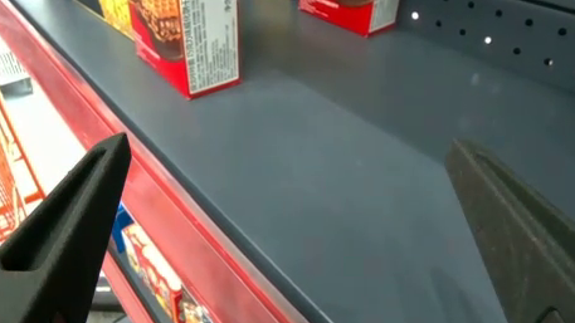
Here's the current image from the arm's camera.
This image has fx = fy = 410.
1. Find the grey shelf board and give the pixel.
364,174
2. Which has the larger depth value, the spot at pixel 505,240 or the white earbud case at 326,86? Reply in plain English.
This image doesn't seem to have a white earbud case in it.
